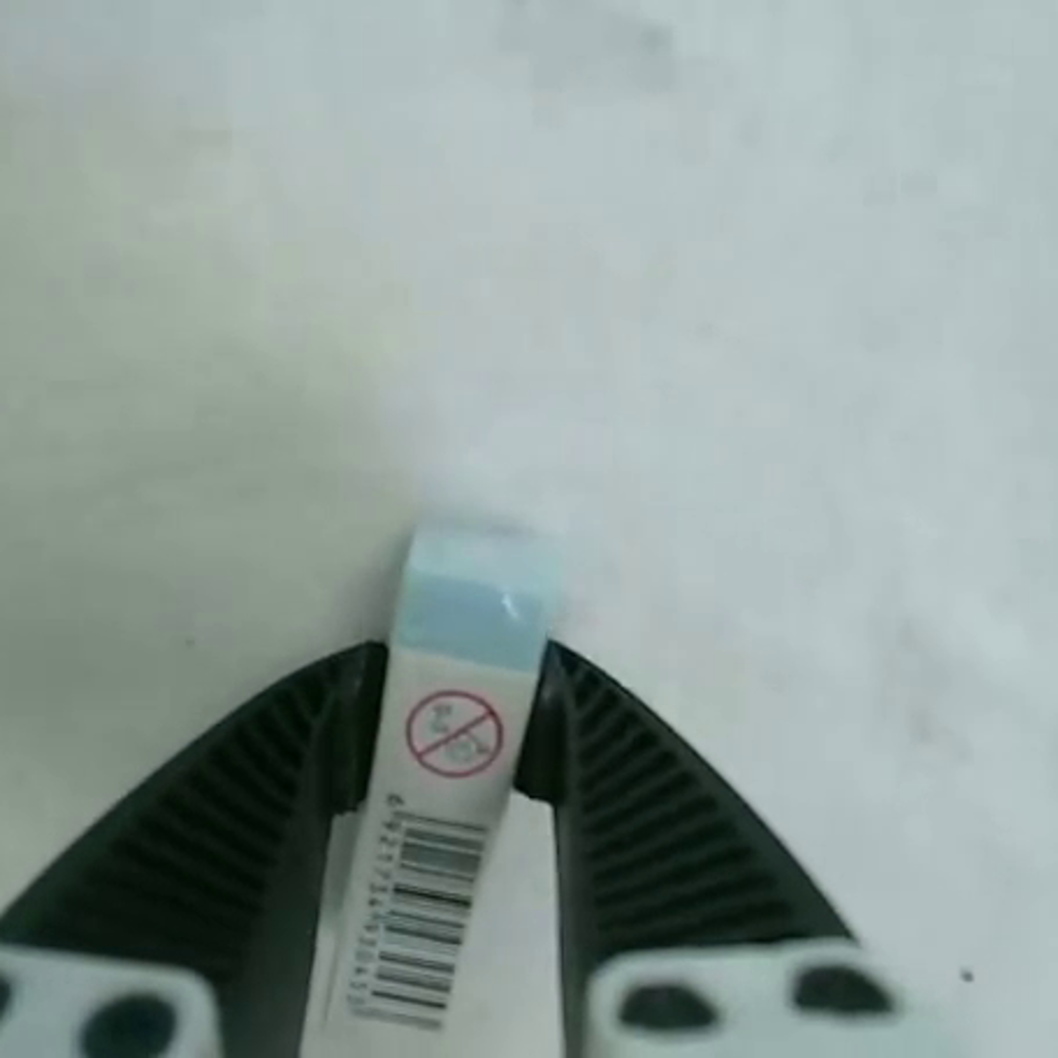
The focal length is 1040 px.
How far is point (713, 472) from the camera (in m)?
0.14
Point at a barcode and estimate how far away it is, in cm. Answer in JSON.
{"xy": [425, 871], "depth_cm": 12.9}
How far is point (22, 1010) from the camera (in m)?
0.07
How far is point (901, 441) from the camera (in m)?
0.13
